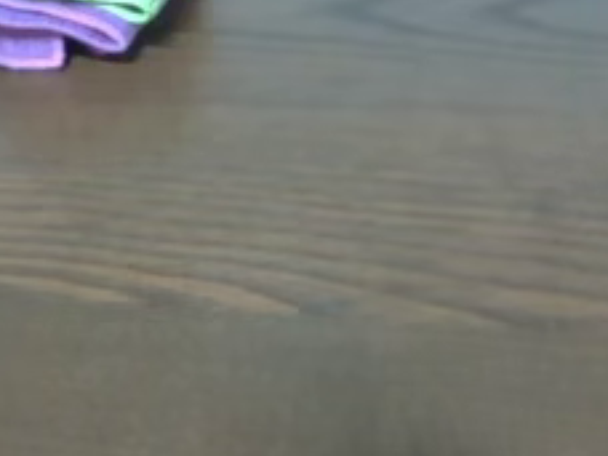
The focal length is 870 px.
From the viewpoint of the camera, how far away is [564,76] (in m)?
0.457

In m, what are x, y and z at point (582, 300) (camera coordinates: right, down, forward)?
(0.102, 0.027, 0.330)

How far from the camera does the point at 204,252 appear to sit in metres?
0.354

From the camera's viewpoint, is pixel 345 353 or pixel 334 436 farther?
pixel 345 353

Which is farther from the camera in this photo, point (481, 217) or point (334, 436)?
point (481, 217)

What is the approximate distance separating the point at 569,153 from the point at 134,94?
0.215 metres

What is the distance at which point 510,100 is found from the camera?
17.30 inches

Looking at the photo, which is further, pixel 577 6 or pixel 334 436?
pixel 577 6

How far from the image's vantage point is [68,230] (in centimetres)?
36.6

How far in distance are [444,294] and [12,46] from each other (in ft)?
0.918

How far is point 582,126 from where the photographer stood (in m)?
0.421

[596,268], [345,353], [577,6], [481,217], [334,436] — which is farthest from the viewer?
[577,6]

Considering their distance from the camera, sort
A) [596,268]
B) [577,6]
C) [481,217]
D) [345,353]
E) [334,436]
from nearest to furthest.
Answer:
[334,436], [345,353], [596,268], [481,217], [577,6]

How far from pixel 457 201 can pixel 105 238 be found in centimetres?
15.0

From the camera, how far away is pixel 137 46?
491 millimetres

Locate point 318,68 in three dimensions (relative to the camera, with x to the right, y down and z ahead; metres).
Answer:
(0.006, -0.083, 0.467)

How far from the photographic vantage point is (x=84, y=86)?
458mm

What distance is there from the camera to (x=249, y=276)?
34.2 centimetres

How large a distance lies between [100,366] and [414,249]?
0.134m

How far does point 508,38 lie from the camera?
19.21 inches

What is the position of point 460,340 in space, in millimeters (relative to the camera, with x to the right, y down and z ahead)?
(55, 41, 315)

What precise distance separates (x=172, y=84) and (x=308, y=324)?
0.190 m

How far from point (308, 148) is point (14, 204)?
0.448 feet
